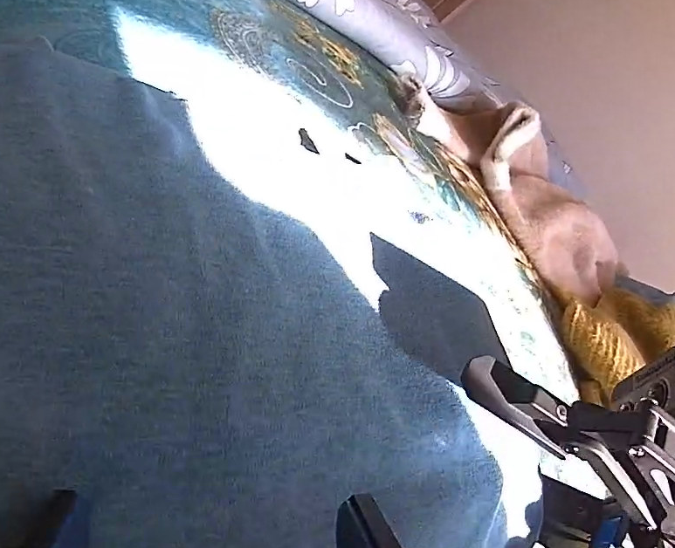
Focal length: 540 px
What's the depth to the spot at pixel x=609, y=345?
50.1 cm
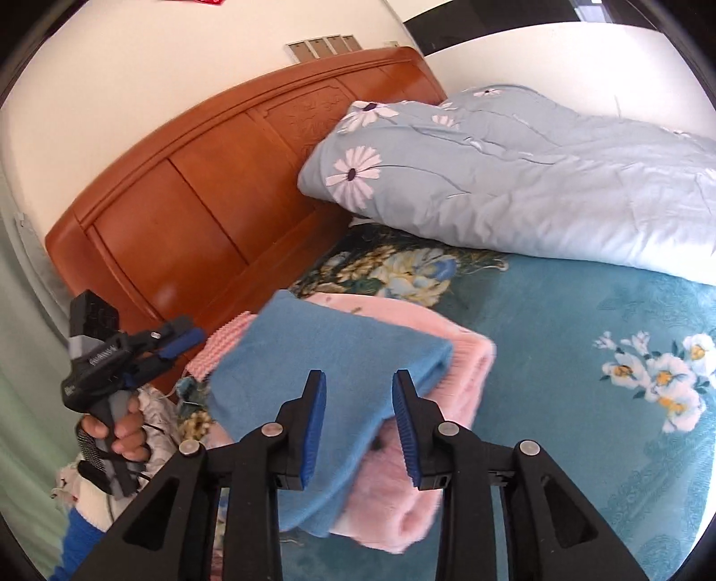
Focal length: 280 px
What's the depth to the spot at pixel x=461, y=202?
47.5 cm
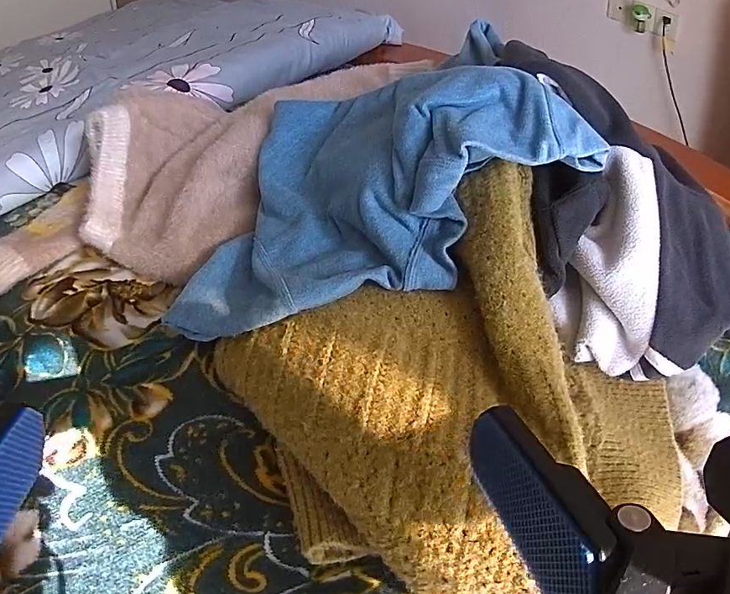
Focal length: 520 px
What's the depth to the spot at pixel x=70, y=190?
53.1 cm
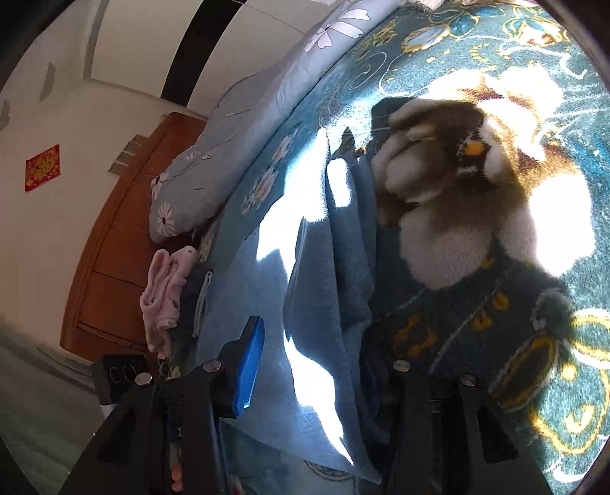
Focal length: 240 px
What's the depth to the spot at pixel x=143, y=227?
99.1 cm
